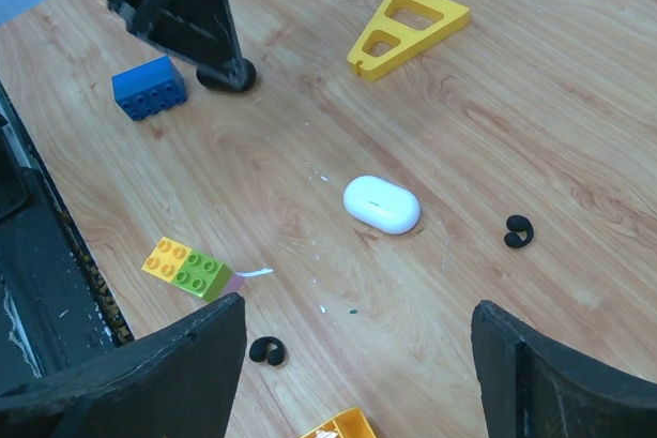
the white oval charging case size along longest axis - 0.066 meters
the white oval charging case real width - 0.039 meters
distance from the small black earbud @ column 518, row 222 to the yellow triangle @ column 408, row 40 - 0.229 meters
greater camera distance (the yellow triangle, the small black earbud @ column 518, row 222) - the yellow triangle
